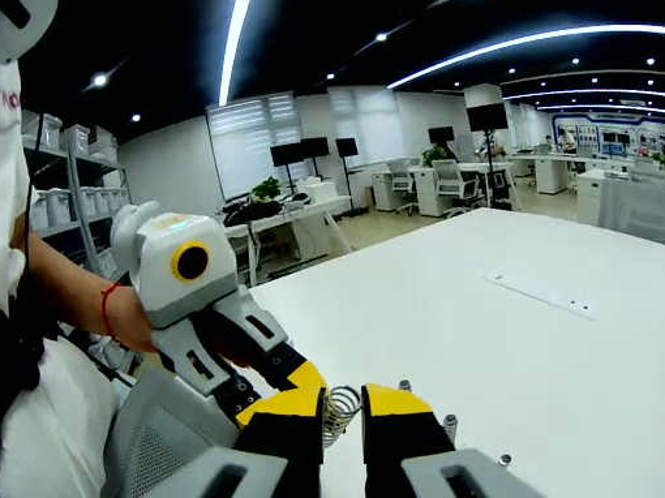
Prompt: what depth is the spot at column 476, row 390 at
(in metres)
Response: Looks like 0.30 m.

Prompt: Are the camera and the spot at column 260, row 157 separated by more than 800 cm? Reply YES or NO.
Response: NO

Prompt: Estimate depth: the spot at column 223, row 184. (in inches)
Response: Roughly 172 in.

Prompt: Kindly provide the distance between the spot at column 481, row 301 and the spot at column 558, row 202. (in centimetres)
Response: About 447 cm apart.

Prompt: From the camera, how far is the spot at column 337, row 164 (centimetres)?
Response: That's 503 cm.

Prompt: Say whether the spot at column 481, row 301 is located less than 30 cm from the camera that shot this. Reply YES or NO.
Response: NO

